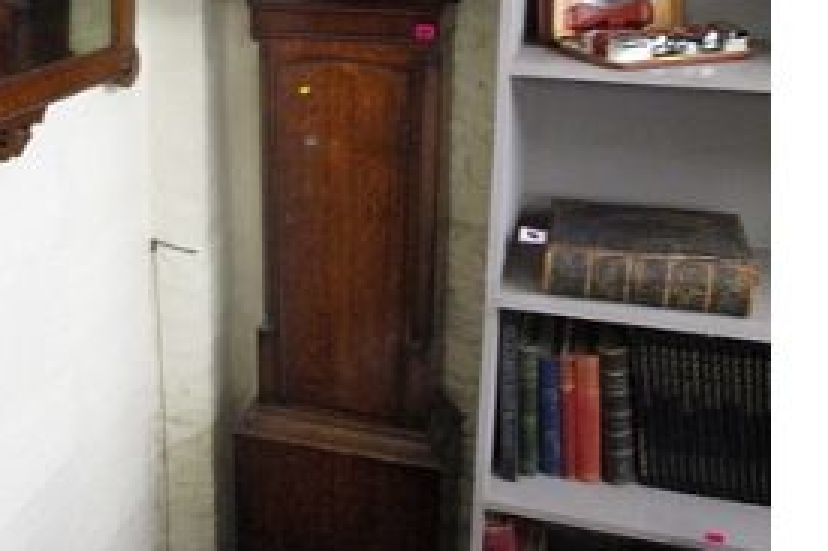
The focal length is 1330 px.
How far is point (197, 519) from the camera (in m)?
2.616
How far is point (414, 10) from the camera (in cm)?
213.8
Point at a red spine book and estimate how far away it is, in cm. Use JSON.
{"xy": [585, 417], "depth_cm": 207.8}
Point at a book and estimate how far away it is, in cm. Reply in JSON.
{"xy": [648, 257], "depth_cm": 196.0}
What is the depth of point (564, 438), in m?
2.099
